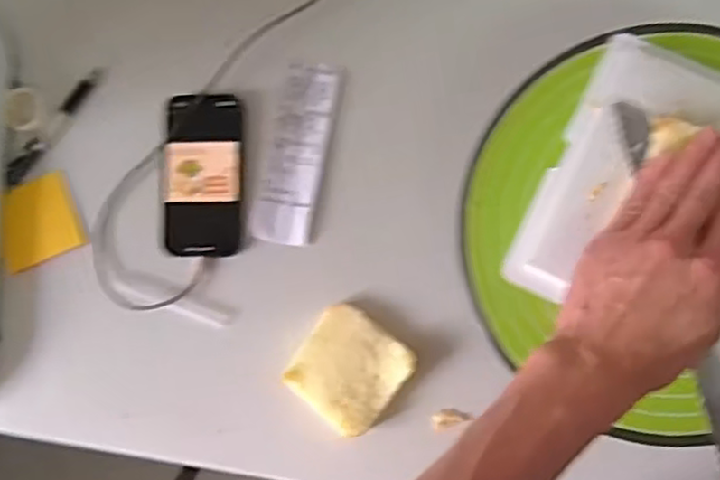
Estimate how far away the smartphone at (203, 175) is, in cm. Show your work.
Edge pixels: (204, 95), (202, 257)
Actual size parallel to the image plane ~ 14.9 cm
Apparent size = sqrt((204 - 202)**2 + (257 - 95)**2) = 162 px
Focal length ~ 720 px
Distance = focal length * actual size / apparent size = 720 * 14.9 / 162 = 66.2 cm
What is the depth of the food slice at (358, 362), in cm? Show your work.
Edge pixels: (306, 336), (390, 405)
Actual size parallel to the image plane ~ 9.5 cm
Apparent size = sqrt((390 - 306)**2 + (405 - 336)**2) = 109 px
Distance = focal length * actual size / apparent size = 720 * 9.5 / 109 = 62.8 cm
